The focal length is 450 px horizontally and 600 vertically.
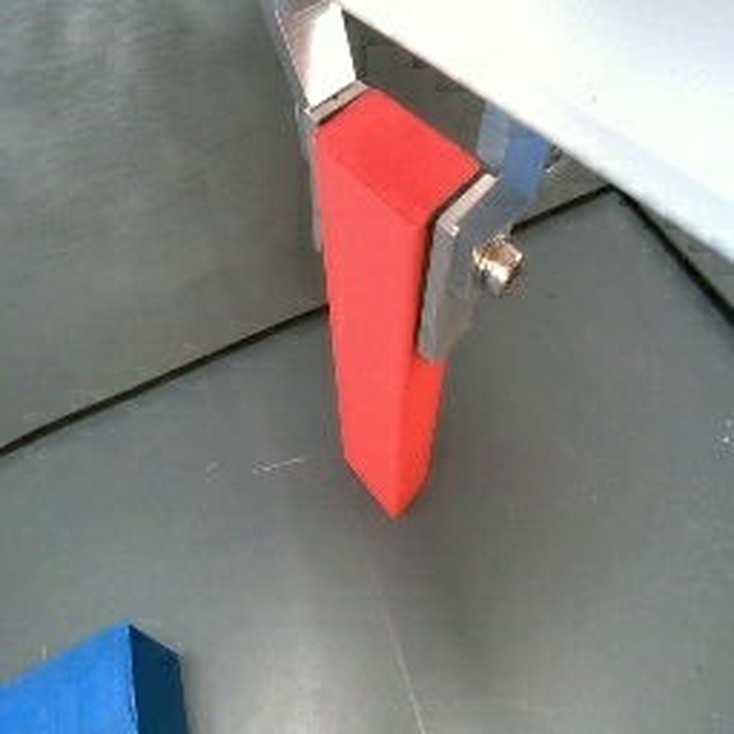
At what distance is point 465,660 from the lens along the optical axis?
0.660 ft

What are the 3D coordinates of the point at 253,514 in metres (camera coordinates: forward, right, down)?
(0.237, -0.055, 0.057)

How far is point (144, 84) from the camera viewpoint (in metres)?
0.246

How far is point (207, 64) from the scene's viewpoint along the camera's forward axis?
0.825 ft

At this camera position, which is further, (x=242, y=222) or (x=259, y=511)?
(x=242, y=222)

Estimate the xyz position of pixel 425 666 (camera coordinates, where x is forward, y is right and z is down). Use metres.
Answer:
(0.201, 0.030, 0.100)

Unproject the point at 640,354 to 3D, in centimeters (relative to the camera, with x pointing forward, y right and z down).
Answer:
(27.1, 17.2, -0.7)

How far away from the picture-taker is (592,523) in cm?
22.6

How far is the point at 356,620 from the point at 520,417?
0.123 metres

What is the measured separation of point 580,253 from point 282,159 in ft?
0.680

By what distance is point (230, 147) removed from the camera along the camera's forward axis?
0.859 ft

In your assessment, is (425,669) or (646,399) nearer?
(425,669)

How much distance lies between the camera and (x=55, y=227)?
9.67 inches

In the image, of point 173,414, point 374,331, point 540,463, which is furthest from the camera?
point 173,414

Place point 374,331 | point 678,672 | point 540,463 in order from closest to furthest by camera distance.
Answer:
1. point 374,331
2. point 678,672
3. point 540,463

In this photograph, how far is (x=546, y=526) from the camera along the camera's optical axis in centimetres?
22.7

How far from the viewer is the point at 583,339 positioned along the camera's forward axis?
0.910 feet

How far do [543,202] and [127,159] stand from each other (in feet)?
0.885

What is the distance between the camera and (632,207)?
32.9 centimetres

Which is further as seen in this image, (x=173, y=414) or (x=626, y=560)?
(x=173, y=414)

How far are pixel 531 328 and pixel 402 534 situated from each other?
0.132m

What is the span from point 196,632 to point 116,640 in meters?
0.052

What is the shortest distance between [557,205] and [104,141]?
0.293m
